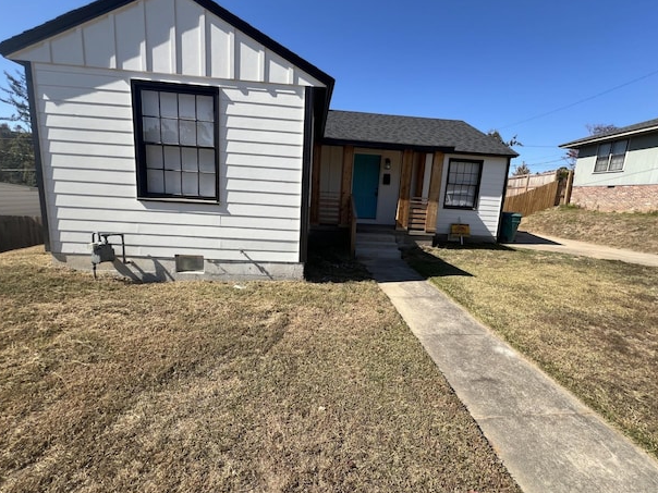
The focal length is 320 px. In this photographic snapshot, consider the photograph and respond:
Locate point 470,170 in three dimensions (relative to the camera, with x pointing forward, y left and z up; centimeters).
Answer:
(1027, -466, 252)

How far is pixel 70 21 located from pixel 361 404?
237 inches

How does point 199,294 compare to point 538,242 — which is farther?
point 538,242

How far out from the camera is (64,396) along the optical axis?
235 cm

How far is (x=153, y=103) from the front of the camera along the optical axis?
4.73 metres

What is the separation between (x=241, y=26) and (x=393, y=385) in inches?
200

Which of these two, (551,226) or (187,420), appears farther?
(551,226)

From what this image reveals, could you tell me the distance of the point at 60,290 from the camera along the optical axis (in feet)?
14.1

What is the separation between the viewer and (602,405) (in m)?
2.52

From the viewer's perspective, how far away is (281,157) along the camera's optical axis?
16.4 ft

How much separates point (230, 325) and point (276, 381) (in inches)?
48.3

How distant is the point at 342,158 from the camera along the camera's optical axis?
9148 mm

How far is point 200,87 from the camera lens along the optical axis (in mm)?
4669

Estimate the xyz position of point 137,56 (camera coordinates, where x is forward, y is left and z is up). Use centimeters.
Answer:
(452, 273, 273)

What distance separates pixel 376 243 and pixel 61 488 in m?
7.40

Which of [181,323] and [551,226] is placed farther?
[551,226]

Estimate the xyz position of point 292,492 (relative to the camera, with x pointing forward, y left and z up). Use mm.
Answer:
(1698, 192, -1304)

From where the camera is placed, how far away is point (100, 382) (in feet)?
8.29

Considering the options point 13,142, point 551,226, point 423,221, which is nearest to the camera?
point 423,221

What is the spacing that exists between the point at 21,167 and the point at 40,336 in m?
41.3

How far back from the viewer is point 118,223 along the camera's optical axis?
4.95m

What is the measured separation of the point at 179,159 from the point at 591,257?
35.6 ft

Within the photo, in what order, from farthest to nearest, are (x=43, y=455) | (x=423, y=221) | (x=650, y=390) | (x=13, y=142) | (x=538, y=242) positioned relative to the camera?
(x=13, y=142), (x=538, y=242), (x=423, y=221), (x=650, y=390), (x=43, y=455)
